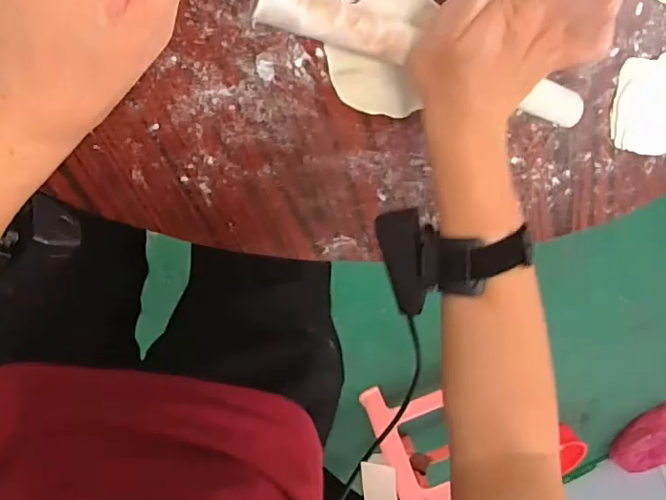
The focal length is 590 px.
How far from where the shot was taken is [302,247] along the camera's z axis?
48.2 centimetres

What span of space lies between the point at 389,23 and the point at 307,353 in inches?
12.11

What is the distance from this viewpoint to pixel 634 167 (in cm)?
50.0

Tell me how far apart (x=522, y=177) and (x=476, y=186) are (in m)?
0.154

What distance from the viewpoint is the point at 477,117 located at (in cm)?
33.3

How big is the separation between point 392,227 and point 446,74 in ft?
0.364

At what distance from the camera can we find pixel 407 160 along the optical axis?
1.445 ft

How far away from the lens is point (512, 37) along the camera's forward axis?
0.305 meters

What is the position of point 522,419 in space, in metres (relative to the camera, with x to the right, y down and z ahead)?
(0.117, 0.103, 0.335)

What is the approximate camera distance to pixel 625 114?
0.456m

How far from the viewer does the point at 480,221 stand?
34.8 cm

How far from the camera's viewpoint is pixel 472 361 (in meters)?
0.352

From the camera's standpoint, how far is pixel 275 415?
48.0 cm

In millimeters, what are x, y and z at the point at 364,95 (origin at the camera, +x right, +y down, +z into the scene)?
(23, -104, 390)

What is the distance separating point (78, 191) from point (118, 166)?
0.040 meters

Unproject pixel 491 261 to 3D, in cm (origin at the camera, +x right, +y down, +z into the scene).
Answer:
(9.7, 0.8, 34.9)
